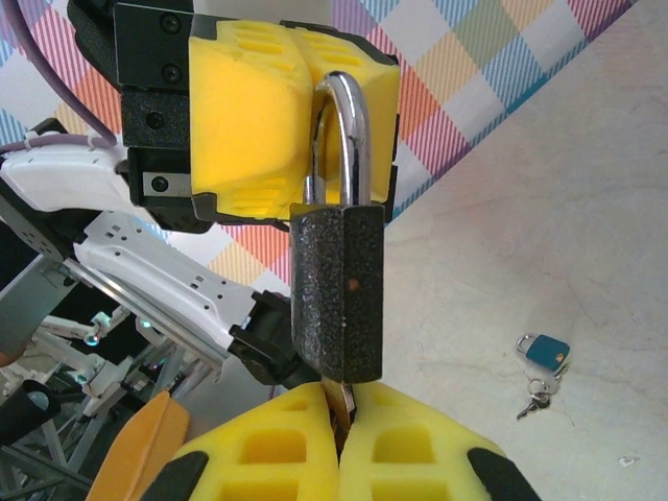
- more remote of the dark padlock at (336, 293) and the spot at (111, 19): the spot at (111, 19)
- the spot at (72, 319) depth beyond the spot at (251, 467): 114.7 cm
- 3D distance between the small blue padlock at (545, 352) and the dark padlock at (336, 293): 32.4 cm
- depth margin the small blue padlock at (545, 352) over the key at (336, 399): 25.1 cm
- the spot at (480, 173) observed depth: 61.9 cm
- line length the key at (336, 399) to the spot at (480, 173): 60.4 cm
